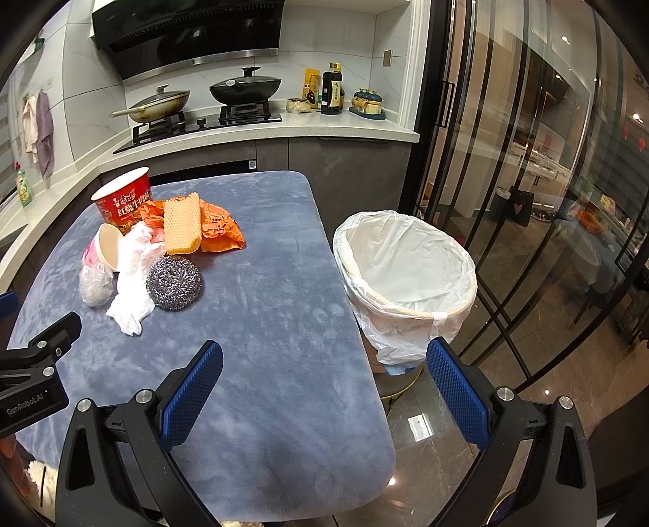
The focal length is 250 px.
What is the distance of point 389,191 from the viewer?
1066 mm

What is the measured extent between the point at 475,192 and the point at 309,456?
861 mm

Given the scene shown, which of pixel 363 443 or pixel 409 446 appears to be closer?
pixel 363 443

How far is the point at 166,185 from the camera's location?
1.816 ft

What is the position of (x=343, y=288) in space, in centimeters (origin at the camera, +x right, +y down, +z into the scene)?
(2.4, 2.1, 34.8)

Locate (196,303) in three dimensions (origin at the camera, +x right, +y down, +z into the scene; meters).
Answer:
(-0.171, 0.041, 0.299)

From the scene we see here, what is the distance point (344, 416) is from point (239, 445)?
10.7cm

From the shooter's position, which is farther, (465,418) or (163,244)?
(163,244)

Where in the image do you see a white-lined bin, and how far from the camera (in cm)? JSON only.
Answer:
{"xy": [406, 276], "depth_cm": 56.3}

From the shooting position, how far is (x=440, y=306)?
1.466 feet

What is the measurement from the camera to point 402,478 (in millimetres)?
682

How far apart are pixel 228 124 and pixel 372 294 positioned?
896 millimetres

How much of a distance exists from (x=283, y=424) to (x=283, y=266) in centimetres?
22.1

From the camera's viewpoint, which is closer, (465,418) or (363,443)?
(465,418)

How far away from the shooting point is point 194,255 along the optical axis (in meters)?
0.364

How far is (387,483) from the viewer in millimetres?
171

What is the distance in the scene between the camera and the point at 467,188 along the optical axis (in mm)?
744

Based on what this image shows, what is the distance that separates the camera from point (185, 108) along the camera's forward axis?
40.12 inches
